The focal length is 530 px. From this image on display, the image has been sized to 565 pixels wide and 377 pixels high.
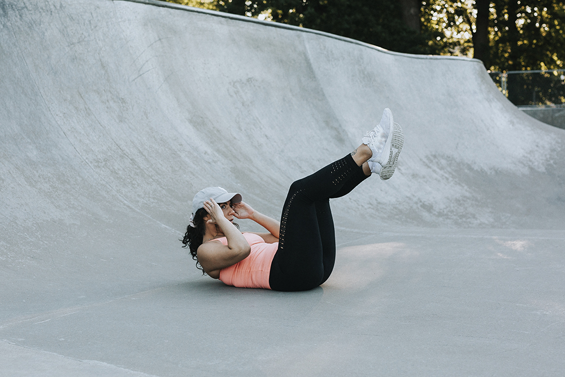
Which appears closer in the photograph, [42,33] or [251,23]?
[42,33]

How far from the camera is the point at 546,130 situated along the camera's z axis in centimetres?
1048

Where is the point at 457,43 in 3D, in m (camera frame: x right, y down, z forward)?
(8.63, -7.14, 26.11)

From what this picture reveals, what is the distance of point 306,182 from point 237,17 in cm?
650

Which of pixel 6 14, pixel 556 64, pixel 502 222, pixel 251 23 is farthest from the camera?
pixel 556 64

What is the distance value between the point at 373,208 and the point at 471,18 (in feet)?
68.8

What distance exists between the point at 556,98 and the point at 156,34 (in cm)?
1290

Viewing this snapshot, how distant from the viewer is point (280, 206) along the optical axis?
605cm

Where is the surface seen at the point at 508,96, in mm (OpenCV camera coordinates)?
(6839, -2766, 16047)

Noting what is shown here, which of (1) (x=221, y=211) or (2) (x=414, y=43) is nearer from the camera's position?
(1) (x=221, y=211)

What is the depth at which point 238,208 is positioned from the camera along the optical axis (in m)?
3.64

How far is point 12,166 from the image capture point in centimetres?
491

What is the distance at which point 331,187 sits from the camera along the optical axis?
302 cm

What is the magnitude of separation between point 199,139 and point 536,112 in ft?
42.0

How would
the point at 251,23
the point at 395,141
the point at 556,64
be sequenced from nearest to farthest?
the point at 395,141 → the point at 251,23 → the point at 556,64

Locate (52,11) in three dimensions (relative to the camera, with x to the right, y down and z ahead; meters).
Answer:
(-2.84, -2.19, 6.57)

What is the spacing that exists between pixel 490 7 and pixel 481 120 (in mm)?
15750

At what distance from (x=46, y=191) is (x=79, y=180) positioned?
0.44 m

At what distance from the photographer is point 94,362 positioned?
2.15 metres

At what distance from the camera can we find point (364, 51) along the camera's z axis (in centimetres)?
1048

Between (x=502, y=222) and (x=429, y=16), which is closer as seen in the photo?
(x=502, y=222)

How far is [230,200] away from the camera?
346 cm

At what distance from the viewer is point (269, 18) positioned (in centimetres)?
2378
